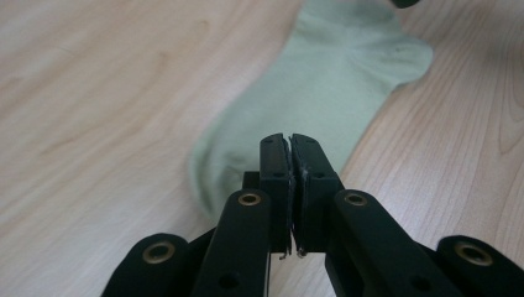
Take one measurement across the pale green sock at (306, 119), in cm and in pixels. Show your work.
Actual span: about 7.9 cm
Edges: (259, 78), (348, 155)
Span in the image = sqrt((348 - 259)^2 + (155 - 78)^2) = 118 px
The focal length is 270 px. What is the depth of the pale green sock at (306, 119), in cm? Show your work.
Distance from the camera = focal length * actual span / span in the image = 270 * 7.9 / 118 = 18.1 cm
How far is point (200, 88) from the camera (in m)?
0.180
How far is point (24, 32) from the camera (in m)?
0.193
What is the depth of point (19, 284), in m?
0.129
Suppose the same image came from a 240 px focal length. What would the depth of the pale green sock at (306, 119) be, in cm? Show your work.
Distance from the camera = focal length * actual span / span in the image = 240 * 7.9 / 118 = 16.1 cm
